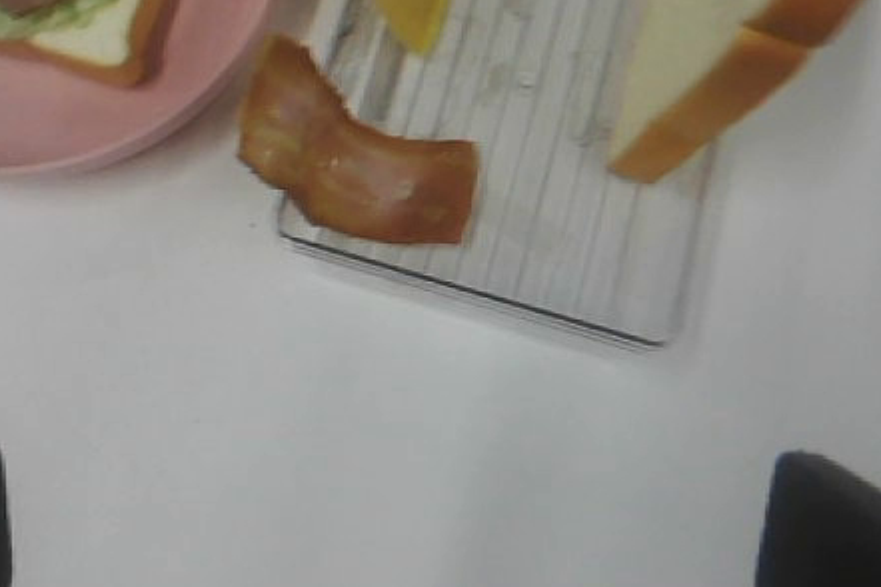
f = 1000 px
Q1. How far is the bacon strip at (366, 184) laterally from where the fingertips are?
A1. 0.4 cm left

Q2. Measured only along the gripper's pointing direction, how far away from the fingertips is the bacon strip at (366, 184)?
A2. 23.1 cm

